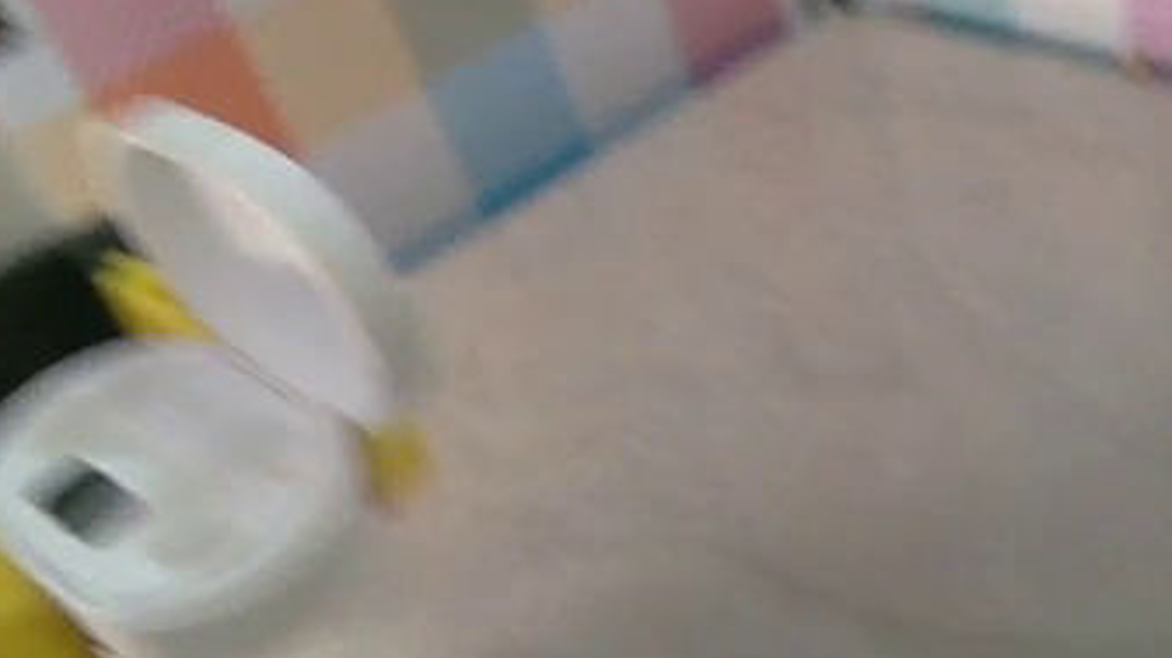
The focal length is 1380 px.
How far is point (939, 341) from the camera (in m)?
0.608
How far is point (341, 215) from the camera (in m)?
0.158
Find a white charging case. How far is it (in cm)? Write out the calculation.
Pixel: (169, 484)
Edge pixels: (85, 626), (297, 165)
Apparent span = √((297 − 85)² + (626 − 165)²) = 507 px
Real span ≈ 5.9 cm
Depth = focal length × real span ÷ apparent span = 1380 × 5.9 ÷ 507 = 16.1 cm
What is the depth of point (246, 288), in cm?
17.6
